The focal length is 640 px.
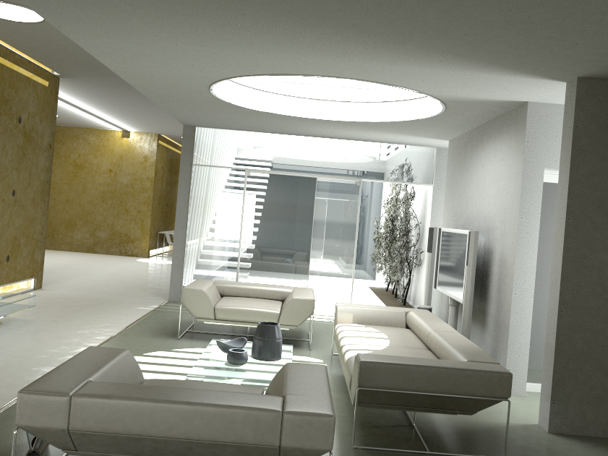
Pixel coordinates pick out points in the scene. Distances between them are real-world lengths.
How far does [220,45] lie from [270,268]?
17.7 feet

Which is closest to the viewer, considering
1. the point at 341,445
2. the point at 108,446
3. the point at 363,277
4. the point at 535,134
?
the point at 108,446

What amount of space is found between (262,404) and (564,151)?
325 centimetres

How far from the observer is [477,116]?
688 cm

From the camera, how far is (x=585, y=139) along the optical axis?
15.8ft

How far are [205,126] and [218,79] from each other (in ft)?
12.2

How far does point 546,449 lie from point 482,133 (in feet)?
12.7

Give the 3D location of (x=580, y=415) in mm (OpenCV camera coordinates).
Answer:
(2088, 1414, 4857)

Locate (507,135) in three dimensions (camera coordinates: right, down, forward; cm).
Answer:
(204, -93, 637)

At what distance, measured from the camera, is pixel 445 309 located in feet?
27.6

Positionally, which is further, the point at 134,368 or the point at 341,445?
the point at 341,445

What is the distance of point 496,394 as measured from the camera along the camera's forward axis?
4.20m

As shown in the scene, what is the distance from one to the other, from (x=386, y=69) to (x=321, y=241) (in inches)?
195

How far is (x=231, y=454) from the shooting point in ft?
10.1

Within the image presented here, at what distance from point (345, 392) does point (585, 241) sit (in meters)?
2.31

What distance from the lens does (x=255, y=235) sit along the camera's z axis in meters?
9.80

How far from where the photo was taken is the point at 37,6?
419 cm

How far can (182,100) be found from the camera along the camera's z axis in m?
7.50

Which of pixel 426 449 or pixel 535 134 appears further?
pixel 535 134

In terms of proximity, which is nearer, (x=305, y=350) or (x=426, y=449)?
(x=426, y=449)

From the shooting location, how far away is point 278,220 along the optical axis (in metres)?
9.80

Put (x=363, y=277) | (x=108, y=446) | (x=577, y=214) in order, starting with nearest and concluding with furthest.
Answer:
(x=108, y=446) < (x=577, y=214) < (x=363, y=277)

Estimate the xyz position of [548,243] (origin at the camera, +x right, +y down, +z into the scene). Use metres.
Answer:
(2.31, 0.15, 6.04)
